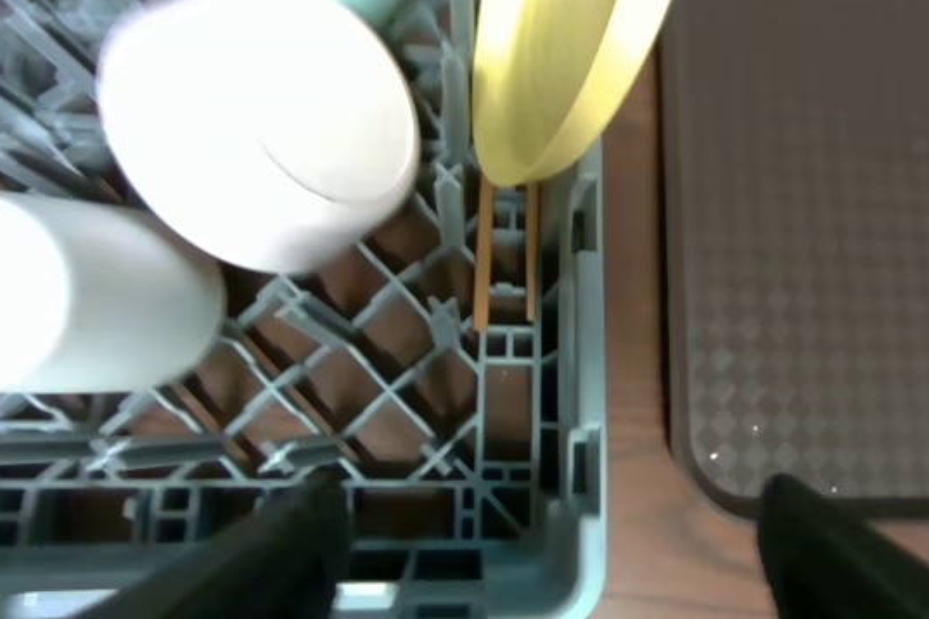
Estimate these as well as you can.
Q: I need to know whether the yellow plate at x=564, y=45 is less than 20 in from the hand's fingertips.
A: Yep.
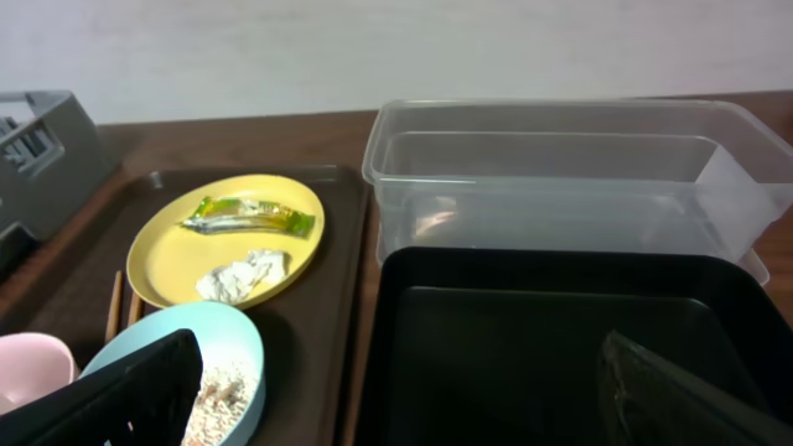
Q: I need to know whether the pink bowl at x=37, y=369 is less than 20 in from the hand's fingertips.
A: Yep.
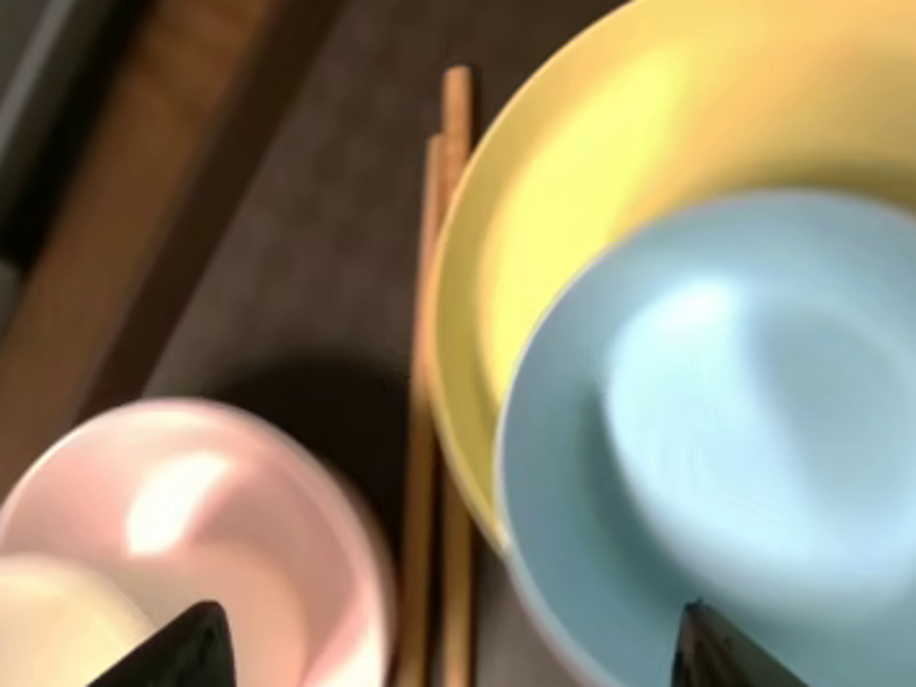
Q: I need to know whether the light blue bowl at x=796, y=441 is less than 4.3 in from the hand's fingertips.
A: Nope.
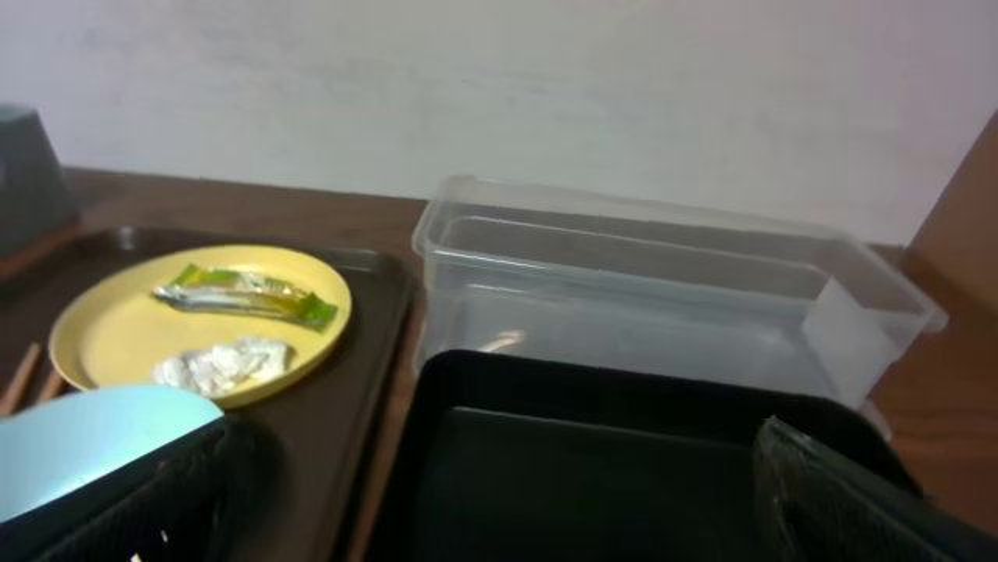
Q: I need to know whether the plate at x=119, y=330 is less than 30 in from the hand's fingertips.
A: Yep.
